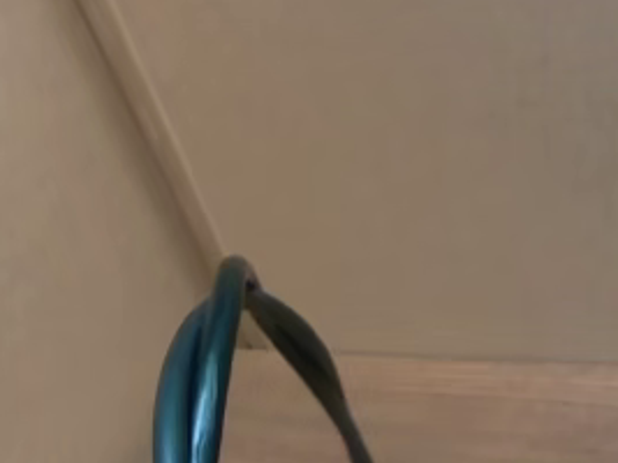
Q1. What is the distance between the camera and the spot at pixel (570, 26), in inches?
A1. 20.8 inches

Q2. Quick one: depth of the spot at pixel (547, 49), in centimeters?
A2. 54.4 centimeters

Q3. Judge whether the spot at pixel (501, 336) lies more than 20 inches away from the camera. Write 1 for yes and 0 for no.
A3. 1

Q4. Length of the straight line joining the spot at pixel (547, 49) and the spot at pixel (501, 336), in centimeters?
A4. 27.5 centimeters

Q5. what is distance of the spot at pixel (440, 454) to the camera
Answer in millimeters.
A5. 649 millimeters

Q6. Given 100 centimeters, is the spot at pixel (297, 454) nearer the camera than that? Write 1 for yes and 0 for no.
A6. 1

